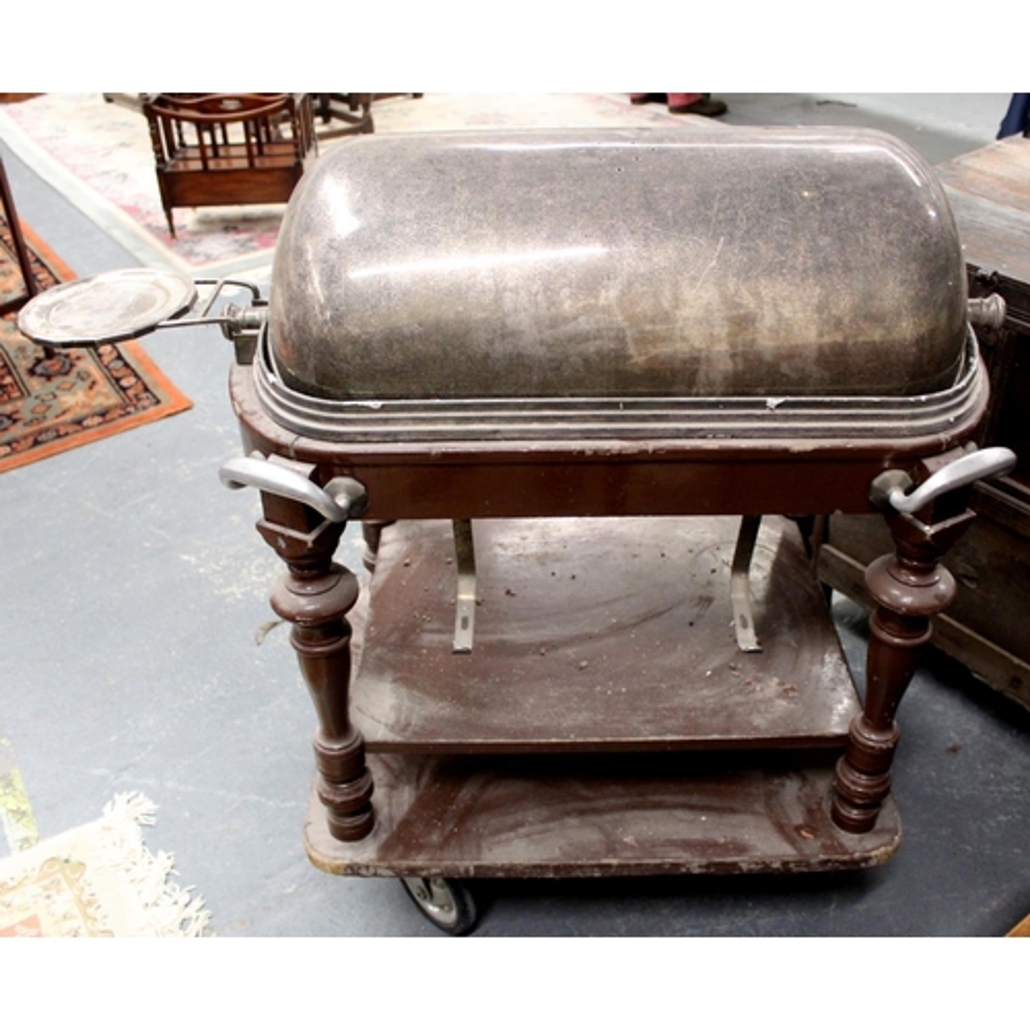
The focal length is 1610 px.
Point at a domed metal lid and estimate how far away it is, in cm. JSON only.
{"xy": [614, 268], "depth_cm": 184.7}
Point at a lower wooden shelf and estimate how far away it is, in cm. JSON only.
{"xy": [598, 816], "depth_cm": 223.3}
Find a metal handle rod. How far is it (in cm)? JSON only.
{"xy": [295, 487], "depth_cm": 182.5}
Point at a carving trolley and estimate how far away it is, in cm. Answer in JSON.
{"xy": [598, 491], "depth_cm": 191.3}
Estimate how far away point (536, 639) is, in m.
2.304
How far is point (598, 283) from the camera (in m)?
1.843
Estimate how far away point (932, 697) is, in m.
2.631
